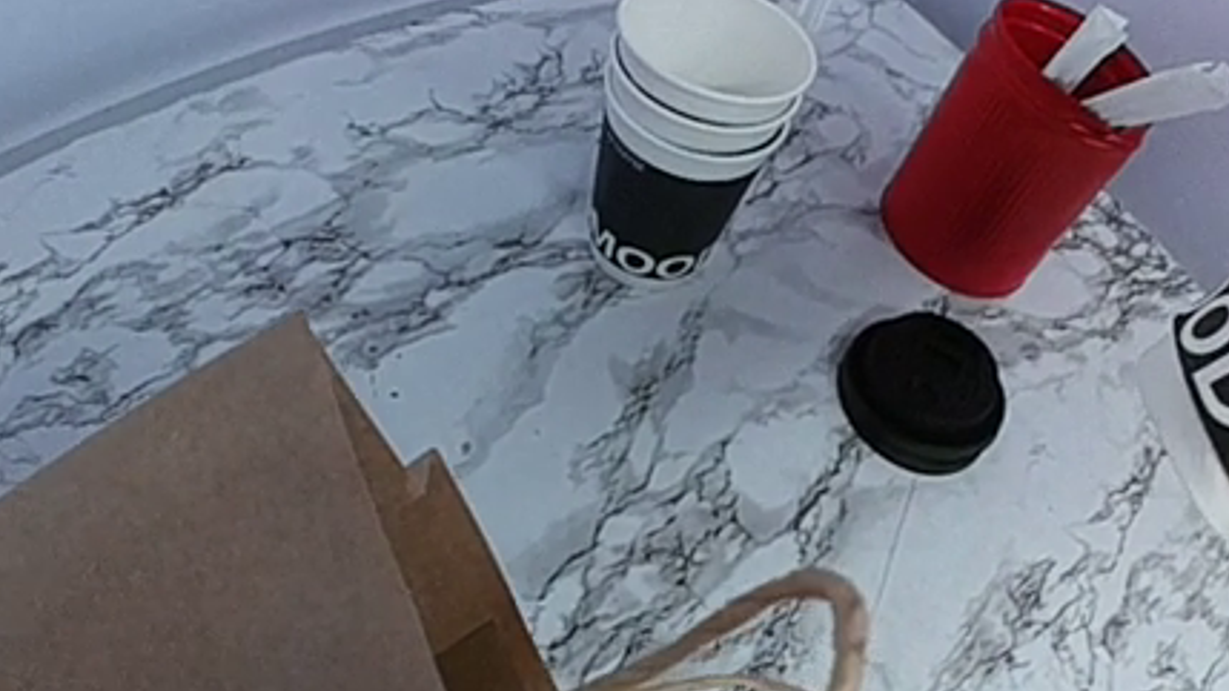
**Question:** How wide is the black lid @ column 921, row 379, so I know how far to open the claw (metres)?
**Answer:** about 0.088 metres

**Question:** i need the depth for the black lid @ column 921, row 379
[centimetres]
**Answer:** about 48.5 centimetres

